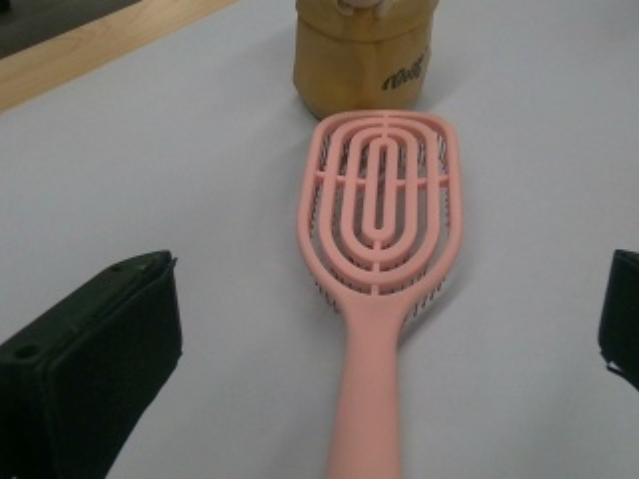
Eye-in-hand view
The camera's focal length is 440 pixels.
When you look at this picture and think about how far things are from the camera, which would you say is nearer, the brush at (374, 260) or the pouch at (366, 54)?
brush
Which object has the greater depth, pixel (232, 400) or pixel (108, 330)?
pixel (232, 400)
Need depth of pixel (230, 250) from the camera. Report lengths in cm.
22.5
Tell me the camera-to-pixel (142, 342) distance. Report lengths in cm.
7.7
